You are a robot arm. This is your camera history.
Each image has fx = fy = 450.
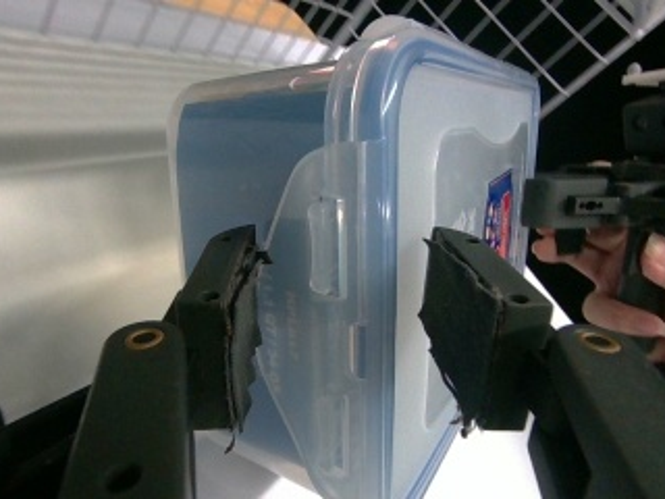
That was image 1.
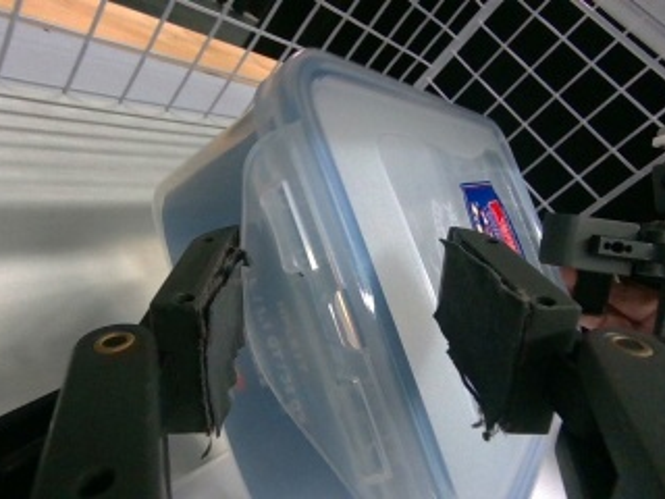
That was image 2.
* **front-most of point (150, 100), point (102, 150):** Point (102, 150).
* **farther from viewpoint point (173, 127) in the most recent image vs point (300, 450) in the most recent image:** Point (173, 127) in the most recent image.
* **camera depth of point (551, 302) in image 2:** 3.0 inches.
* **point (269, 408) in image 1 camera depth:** 5.1 inches.
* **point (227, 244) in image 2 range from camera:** 3.7 inches.
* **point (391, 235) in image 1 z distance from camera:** 3.7 inches.
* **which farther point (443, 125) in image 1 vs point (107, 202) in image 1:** Point (107, 202) in image 1.
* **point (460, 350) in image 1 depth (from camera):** 3.5 inches.
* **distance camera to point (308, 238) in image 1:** 3.9 inches.
